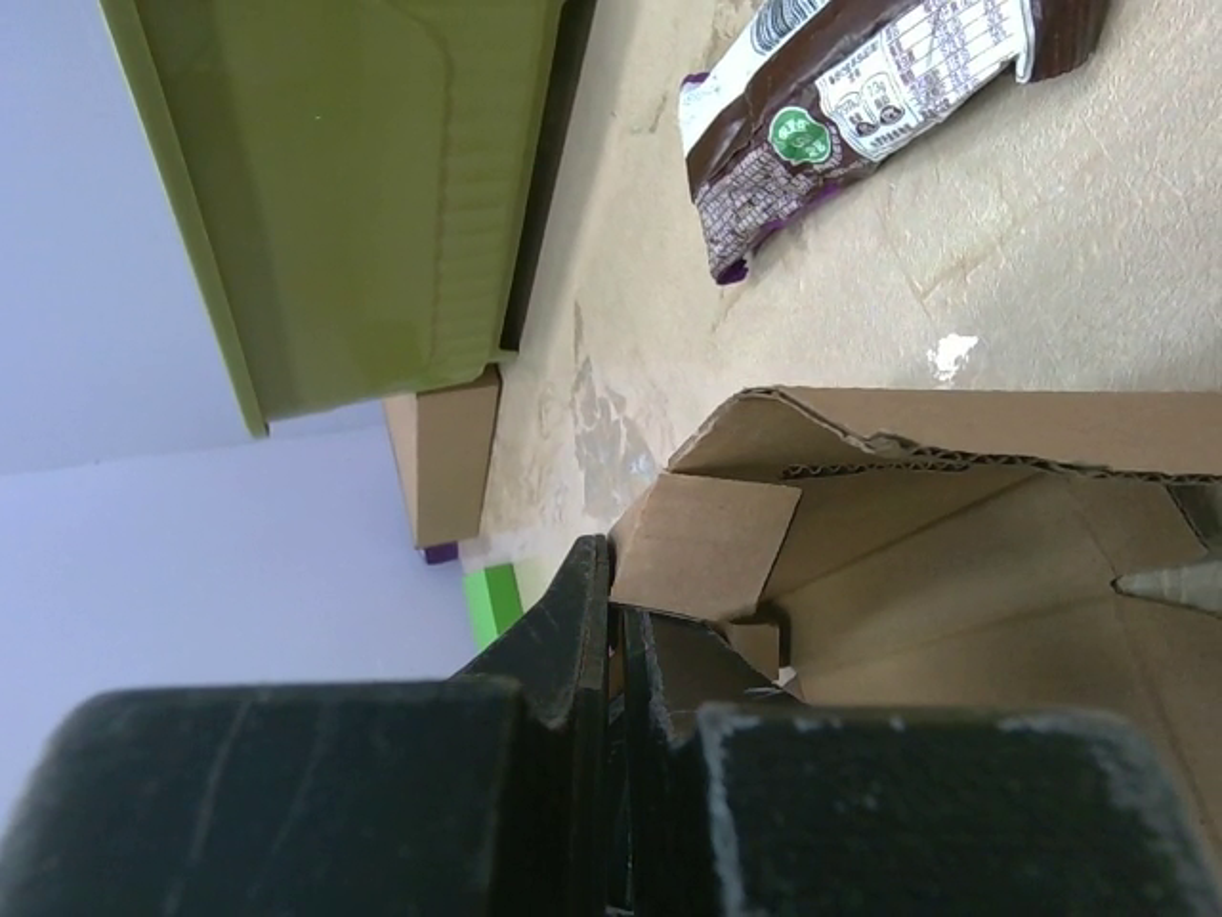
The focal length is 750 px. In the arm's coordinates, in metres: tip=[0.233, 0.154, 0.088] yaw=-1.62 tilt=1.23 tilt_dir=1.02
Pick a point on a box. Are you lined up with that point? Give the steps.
Box: pixel (940, 543)
Spot straight below the gripper: (848, 514)
Error right in the picture ≈ 0.009 m
Error up in the picture ≈ -0.007 m
Picture right, in the arm's axes = (cos(yaw), sin(yaw)) = (cos(-1.62), sin(-1.62)) = (-0.049, -0.999)
Picture up, in the arm's axes = (-sin(yaw), cos(yaw)) = (0.999, -0.049)
Move = error right × picture right + error up × picture up = 0.009 × (-0.049, -0.999) + (-0.007) × (0.999, -0.049) = (-0.007, -0.009) m
Goal = tip + move = (0.233, 0.154) + (-0.007, -0.009) = (0.226, 0.145) m
Length of the move = √((-0.007)² + (-0.009)²) = 0.011 m
Lined up (within 0.02 m)? 0.011 < 0.02, so yes
